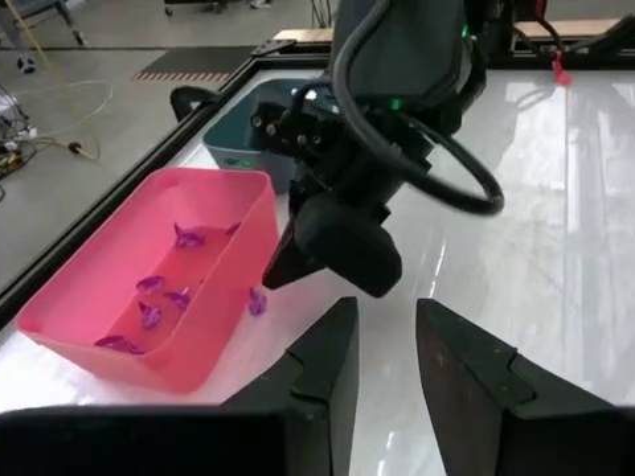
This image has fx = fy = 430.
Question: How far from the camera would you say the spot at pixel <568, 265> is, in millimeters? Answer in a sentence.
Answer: Relative to the camera, the spot at pixel <568, 265> sits at a depth of 320 mm.

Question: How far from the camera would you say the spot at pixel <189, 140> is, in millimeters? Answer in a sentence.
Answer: Relative to the camera, the spot at pixel <189, 140> sits at a depth of 584 mm.

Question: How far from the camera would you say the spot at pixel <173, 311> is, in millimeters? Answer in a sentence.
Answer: Relative to the camera, the spot at pixel <173, 311> sits at a depth of 365 mm.

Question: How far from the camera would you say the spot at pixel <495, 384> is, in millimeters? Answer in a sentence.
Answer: Relative to the camera, the spot at pixel <495, 384> sits at a depth of 62 mm.

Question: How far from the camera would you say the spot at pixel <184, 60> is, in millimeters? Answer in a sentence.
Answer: Relative to the camera, the spot at pixel <184, 60> sits at a depth of 3289 mm.

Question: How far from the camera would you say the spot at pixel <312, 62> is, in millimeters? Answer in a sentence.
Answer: Relative to the camera, the spot at pixel <312, 62> sits at a depth of 675 mm.

